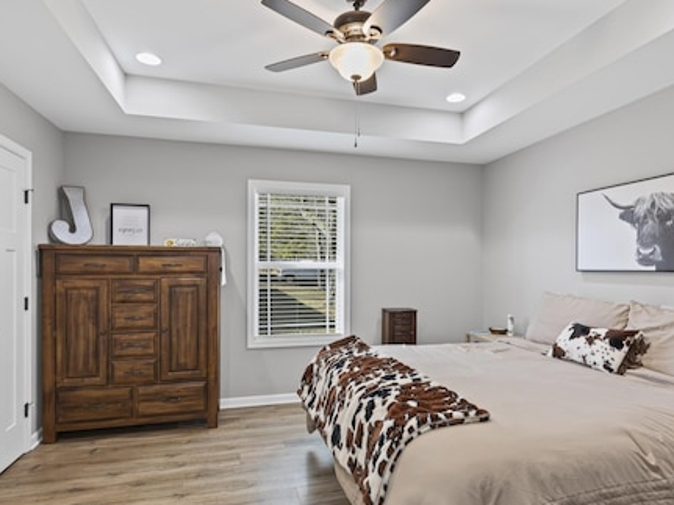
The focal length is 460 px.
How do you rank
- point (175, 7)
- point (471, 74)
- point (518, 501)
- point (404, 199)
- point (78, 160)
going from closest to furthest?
point (518, 501)
point (175, 7)
point (471, 74)
point (78, 160)
point (404, 199)

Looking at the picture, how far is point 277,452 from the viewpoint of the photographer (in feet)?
10.7

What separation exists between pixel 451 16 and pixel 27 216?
319 centimetres

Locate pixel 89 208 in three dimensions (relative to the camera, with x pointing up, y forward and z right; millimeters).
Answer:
(383, 4208, -2200)

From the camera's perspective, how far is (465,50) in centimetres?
316

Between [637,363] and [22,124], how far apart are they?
4389 millimetres

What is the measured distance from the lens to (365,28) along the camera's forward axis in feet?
7.74

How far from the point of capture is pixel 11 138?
3.21m

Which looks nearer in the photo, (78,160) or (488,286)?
(78,160)

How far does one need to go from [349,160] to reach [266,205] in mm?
981

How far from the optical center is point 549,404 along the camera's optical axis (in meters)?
2.00

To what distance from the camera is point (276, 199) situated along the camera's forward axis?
4.66m

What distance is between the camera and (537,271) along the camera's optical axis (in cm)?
428

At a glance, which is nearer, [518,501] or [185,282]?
[518,501]

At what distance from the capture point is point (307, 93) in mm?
3934

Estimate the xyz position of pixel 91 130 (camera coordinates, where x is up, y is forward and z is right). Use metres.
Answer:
(1.05, 4.13, -2.13)

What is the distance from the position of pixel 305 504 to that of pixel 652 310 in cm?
246

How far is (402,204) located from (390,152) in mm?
581

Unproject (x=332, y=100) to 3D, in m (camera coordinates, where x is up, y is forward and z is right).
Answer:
(1.31, 4.05, -0.03)

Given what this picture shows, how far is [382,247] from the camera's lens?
192 inches

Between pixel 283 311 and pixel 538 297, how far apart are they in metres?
2.48

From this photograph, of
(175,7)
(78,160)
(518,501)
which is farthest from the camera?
(78,160)

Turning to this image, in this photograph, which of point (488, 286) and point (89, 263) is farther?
point (488, 286)
